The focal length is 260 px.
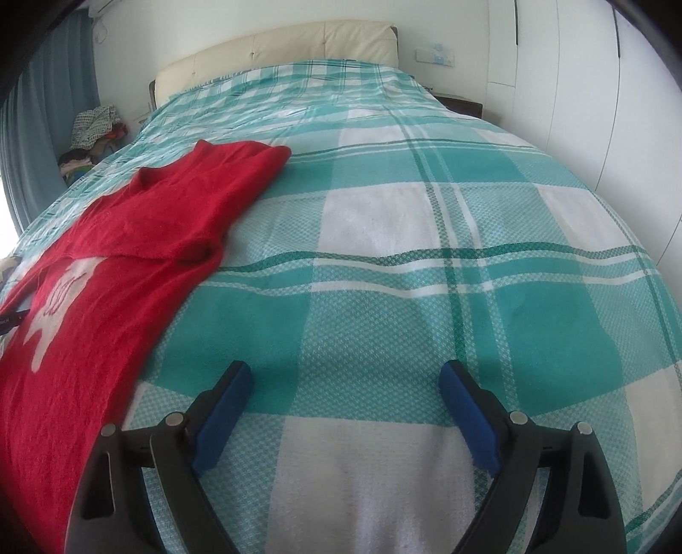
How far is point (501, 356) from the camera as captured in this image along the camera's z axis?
0.100m

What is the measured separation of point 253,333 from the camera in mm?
125

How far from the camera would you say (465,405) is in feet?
0.258

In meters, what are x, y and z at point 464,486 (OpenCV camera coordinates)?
(0.043, 0.070, 0.067)

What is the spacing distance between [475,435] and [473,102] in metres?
1.640

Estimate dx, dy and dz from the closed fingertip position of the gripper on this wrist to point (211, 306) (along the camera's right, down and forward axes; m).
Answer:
(-0.078, -0.029, 0.008)

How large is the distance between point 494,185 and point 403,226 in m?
0.092

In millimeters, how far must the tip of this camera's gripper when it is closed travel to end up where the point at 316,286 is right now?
44

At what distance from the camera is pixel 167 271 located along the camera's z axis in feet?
0.494

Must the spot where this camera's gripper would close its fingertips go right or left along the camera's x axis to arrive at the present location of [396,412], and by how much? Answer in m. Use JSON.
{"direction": "right", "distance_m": 0.019}

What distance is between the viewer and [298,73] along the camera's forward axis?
0.964 meters

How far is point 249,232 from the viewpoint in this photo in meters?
0.179

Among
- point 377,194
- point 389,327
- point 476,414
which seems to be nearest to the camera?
point 476,414

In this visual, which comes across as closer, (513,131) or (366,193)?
(366,193)

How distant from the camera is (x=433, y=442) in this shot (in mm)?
82

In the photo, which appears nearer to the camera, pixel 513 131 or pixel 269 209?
pixel 269 209

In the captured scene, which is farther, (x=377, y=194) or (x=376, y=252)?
(x=377, y=194)

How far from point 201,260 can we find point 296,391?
4.65 inches

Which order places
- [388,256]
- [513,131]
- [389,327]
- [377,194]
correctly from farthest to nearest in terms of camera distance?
[513,131] > [377,194] > [388,256] > [389,327]

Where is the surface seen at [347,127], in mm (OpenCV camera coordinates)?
(5, -229, 309)

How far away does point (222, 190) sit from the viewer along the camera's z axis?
20.4 centimetres

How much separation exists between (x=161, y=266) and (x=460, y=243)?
7.90 inches

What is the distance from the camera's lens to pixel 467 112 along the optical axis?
3.529 feet

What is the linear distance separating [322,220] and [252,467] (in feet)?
0.498

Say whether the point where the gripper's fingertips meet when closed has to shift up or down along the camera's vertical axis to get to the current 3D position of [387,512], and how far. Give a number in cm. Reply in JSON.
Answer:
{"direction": "down", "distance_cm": 3.6}

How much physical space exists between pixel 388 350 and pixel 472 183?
0.151 meters

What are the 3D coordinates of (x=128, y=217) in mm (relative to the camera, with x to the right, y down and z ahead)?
(-243, -85, 210)
